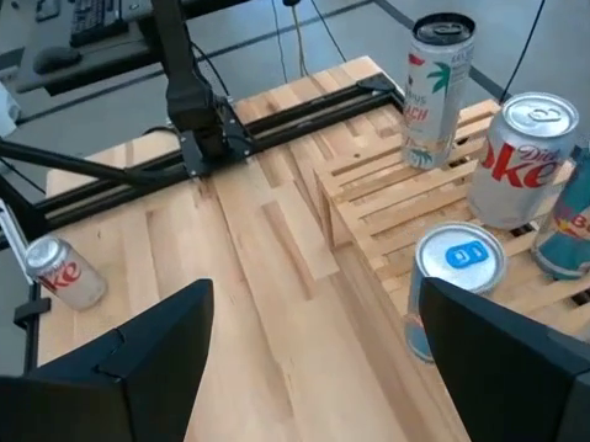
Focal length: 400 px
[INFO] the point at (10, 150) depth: 23.7 inches.
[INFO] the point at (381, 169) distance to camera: 19.0 inches.
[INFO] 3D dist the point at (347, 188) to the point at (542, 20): 104.9 inches.
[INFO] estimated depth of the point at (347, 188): 18.6 inches.
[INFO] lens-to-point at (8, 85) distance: 110.2 inches.
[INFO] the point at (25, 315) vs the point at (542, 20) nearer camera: The point at (25, 315).
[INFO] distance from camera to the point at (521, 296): 14.3 inches.
